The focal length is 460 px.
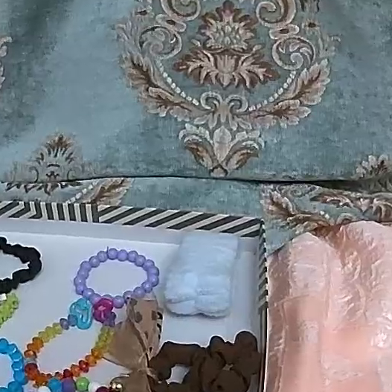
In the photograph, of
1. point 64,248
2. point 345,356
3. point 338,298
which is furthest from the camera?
point 64,248

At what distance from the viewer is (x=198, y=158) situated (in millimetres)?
457

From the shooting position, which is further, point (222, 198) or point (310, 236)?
point (222, 198)

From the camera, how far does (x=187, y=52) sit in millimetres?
446

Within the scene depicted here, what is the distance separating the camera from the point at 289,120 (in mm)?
455

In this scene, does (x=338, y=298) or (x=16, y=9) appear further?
(x=16, y=9)

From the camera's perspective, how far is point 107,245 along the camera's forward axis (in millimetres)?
410

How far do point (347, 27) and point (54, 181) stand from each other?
1.116ft

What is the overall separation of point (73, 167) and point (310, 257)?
9.76 inches

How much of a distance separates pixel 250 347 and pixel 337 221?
18.2 centimetres

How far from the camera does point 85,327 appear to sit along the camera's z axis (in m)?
0.326

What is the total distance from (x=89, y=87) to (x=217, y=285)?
0.251 m

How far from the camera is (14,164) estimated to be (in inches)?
18.56

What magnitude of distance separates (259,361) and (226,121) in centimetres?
25.6

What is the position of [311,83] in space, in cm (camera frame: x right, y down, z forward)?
(11.9, -11.5, 44.6)

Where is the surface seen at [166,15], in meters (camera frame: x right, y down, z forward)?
(-0.021, -0.182, 0.438)

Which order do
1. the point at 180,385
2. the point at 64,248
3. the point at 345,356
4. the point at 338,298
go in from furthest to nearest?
1. the point at 64,248
2. the point at 338,298
3. the point at 345,356
4. the point at 180,385

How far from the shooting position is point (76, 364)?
0.957 ft

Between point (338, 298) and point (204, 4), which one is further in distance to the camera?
point (204, 4)

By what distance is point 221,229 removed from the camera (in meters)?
0.400

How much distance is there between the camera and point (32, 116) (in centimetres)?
46.8

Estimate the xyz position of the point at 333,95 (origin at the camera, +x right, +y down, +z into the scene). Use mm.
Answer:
(141, -104, 445)

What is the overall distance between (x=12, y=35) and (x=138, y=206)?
0.216 m
